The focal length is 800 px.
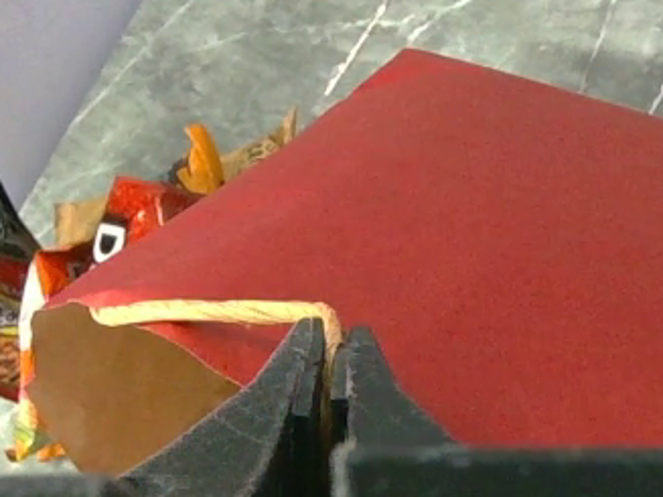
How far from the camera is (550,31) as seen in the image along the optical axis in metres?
0.487

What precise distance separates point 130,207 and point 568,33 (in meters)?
0.289

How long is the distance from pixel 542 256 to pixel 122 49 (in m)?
0.614

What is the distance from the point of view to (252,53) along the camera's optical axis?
25.54 inches

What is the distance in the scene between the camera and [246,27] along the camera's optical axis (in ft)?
2.170

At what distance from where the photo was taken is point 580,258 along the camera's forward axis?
0.785 ft

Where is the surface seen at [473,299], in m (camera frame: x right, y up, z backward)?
(0.040, -0.014, -0.221)

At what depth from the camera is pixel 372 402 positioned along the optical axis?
9.3 cm

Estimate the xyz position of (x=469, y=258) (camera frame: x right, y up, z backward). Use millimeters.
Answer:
(41, -3, -234)

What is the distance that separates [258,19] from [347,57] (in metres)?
0.112

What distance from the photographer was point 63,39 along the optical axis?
77.0 cm

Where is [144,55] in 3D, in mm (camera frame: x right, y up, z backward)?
(-170, 177, -737)

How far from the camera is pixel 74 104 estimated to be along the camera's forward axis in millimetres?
808

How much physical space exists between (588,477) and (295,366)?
0.080 meters

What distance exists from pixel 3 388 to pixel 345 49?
36.9cm

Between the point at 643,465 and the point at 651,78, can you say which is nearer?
the point at 643,465

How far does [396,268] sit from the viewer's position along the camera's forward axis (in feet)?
0.748

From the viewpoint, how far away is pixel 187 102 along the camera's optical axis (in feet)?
2.236

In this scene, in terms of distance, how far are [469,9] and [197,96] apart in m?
0.254
